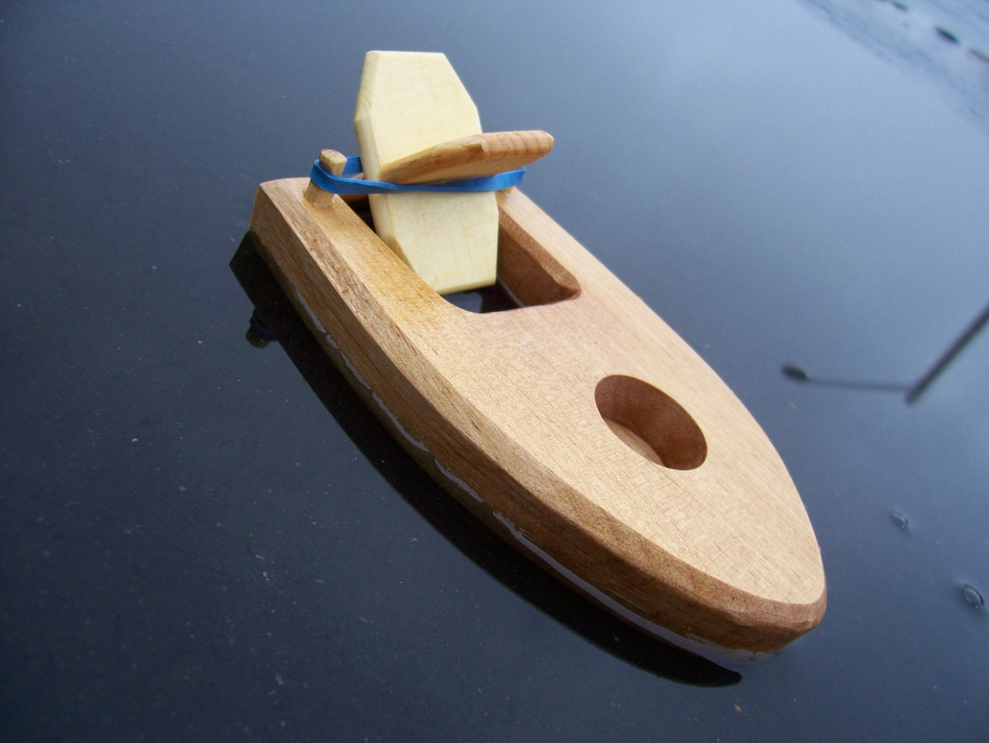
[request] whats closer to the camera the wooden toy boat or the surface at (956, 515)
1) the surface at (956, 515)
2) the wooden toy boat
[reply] 2) the wooden toy boat
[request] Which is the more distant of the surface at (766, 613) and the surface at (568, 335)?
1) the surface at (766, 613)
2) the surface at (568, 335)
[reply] 2) the surface at (568, 335)
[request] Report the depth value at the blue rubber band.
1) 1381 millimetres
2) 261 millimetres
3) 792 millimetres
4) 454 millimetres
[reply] 2) 261 millimetres
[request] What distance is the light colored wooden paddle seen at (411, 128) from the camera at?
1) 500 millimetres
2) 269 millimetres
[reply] 2) 269 millimetres
